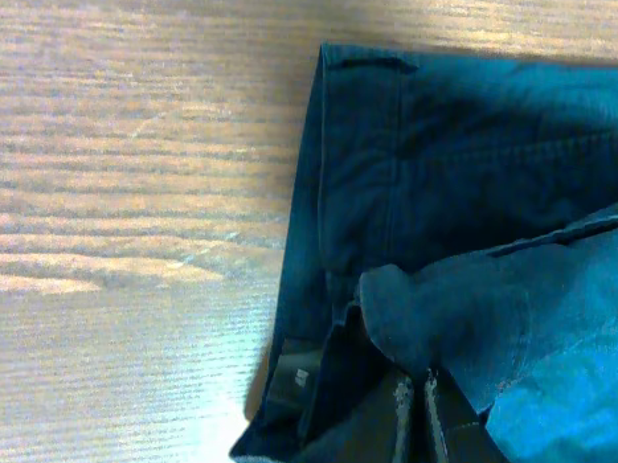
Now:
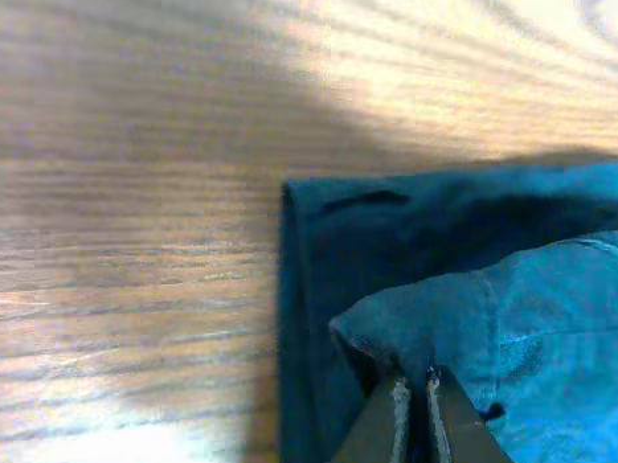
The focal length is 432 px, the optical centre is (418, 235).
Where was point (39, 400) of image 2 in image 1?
[228, 173]
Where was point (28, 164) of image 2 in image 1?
[216, 21]
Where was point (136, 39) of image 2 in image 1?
out of view
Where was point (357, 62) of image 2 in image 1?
out of view
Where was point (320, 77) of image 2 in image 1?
out of view
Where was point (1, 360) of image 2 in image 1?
[208, 146]
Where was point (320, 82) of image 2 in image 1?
out of view
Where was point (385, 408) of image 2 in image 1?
on the gripper
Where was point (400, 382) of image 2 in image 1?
on the gripper
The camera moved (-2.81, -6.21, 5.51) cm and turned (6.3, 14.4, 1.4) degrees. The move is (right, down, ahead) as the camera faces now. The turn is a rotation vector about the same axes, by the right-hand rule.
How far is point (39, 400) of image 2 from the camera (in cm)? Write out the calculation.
In image 1: (228, 173)
Lens distortion: small
Corrected for the turn = (228, 173) rotated by (-6.3, -14.4, -1.4) degrees = (80, 222)
Disparity in y = 222 - 400 = -178 px
Pixels from centre = 222 - 235 = -13 px
Depth = (focal length * move down - pixels from centre * move ahead) / disparity = (432 * (-6.21) - (-13) * 5.51) / (-178) = (-2682.72 - (-71.63)) / (-178) = -2611.09 / (-178) = 14.7 cm
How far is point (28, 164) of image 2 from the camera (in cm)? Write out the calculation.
In image 1: (216, 21)
Lens distortion: small
Corrected for the turn = (216, 21) rotated by (-6.3, -14.4, -1.4) degrees = (73, 54)
Disparity in y = 54 - 164 = -110 px
Pixels from centre = 54 - 235 = -181 px
Depth = (focal length * move down - pixels from centre * move ahead) / disparity = (432 * (-6.21) - (-181) * 5.51) / (-110) = (-2682.72 - (-997.31)) / (-110) = -1685.41 / (-110) = 15.3 cm
